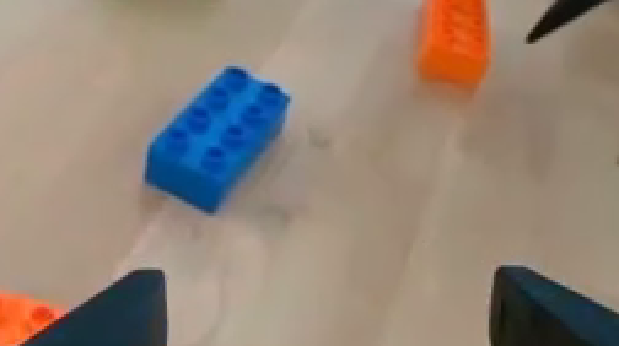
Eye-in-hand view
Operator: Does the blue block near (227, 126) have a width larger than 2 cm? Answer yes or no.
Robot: Yes.
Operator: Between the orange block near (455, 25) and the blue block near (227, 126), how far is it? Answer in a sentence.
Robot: The 3D distance between the blue block near (227, 126) and the orange block near (455, 25) comes to 152 mm.
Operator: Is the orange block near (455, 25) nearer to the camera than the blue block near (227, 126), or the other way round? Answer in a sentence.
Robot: Between the blue block near (227, 126) and the orange block near (455, 25), the one closer to the camera is the blue block.
